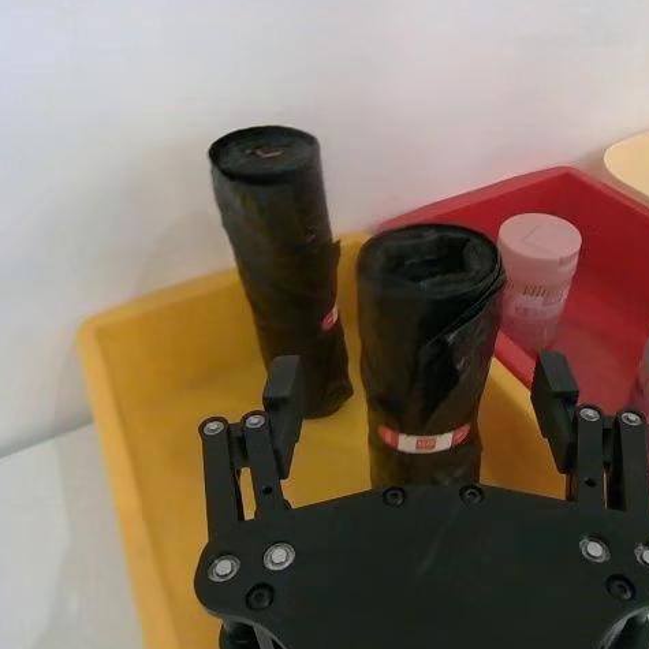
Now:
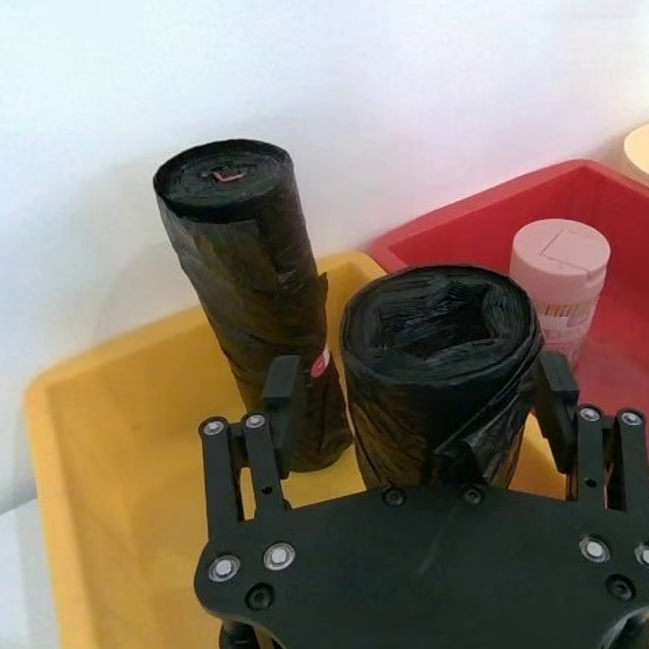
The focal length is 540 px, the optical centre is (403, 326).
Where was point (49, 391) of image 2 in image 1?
[99, 333]
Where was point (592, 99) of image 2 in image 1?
[577, 113]
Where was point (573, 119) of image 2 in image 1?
[560, 130]
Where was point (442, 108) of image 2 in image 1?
[444, 113]
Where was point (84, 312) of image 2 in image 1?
[131, 265]
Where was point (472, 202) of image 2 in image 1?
[466, 197]
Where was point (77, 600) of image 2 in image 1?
[129, 483]
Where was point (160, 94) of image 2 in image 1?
[213, 85]
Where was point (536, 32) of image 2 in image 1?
[529, 52]
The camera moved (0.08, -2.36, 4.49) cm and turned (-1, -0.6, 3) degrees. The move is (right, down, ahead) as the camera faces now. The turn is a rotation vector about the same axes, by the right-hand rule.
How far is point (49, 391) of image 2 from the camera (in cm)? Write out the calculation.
Match in image 1: (99, 333)
Lens distortion: small
With the camera's turn undone = (99, 333) rotated by (1, 0.6, -3) degrees = (107, 339)
Disparity in x = 107 − 49 = 58 px
Pixels from centre = 107 − 403 = -296 px
Depth = (focal length × move right − pixels from centre × move ahead) / disparity = (540 × 0.08 − (-296) × 4.49) / 58 = (43.2 − (-1329.04)) / 58 = 1372.24 / 58 = 23.7 cm
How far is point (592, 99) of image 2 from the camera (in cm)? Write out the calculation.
Match in image 1: (577, 113)
Lens distortion: small
With the camera's turn undone = (577, 113) rotated by (1, 0.6, -3) degrees = (573, 92)
Disparity in x = 573 − 592 = -19 px
Pixels from centre = 573 − 403 = 170 px
Depth = (focal length × move right − pixels from centre × move ahead) / disparity = (540 × 0.08 − 170 × 4.49) / (-19) = (43.2 − 763.3) / (-19) = -720.1 / (-19) = 37.9 cm
